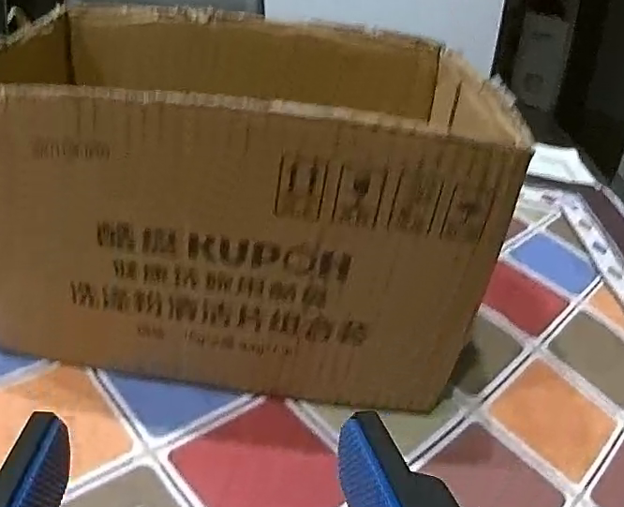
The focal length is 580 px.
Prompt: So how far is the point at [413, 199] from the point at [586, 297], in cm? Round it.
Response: 26 cm

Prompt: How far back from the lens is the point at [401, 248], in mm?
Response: 224 mm

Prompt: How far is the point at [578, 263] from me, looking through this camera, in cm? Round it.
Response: 44 cm

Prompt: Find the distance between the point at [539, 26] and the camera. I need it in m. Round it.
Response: 3.09 m

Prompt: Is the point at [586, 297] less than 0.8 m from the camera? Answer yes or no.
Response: yes

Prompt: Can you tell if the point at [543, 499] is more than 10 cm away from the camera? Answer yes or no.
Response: yes

